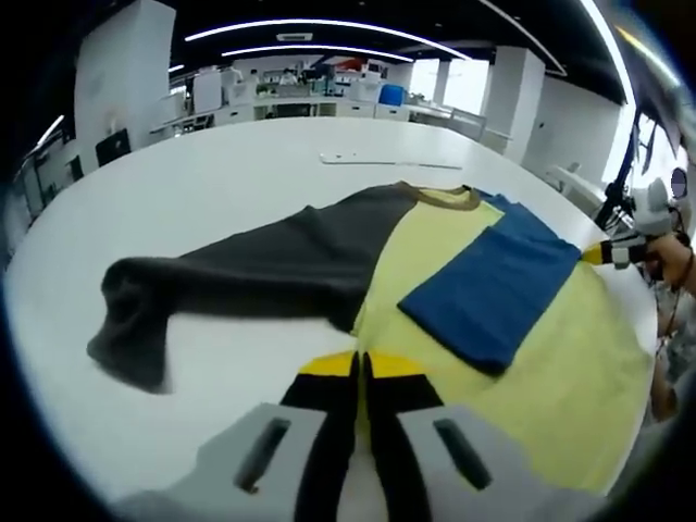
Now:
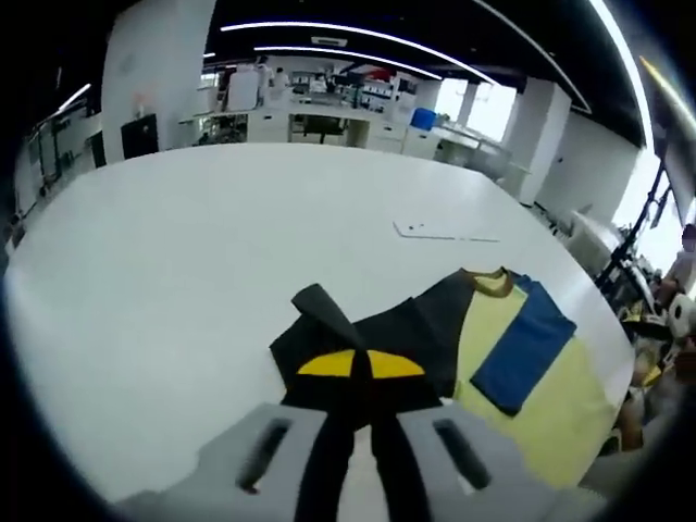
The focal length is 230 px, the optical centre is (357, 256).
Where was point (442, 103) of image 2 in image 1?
[416, 85]
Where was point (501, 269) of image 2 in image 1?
[463, 186]
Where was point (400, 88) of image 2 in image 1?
[369, 70]
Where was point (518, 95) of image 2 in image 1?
[490, 66]
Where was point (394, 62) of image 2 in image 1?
[363, 50]
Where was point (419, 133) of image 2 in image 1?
[388, 109]
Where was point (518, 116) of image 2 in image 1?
[492, 86]
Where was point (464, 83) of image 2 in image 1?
[436, 62]
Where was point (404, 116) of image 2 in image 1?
[371, 94]
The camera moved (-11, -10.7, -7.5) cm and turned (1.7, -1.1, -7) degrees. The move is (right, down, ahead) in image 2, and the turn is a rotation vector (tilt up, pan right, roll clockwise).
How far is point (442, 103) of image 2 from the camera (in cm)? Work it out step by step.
Match in image 1: (416, 85)
Lens distortion: too large to triangulate
Estimated depth ≈ 542.7 cm
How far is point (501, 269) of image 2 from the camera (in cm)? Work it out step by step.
Match in image 1: (463, 186)
Lens distortion: too large to triangulate
Estimated depth ≈ 41.1 cm
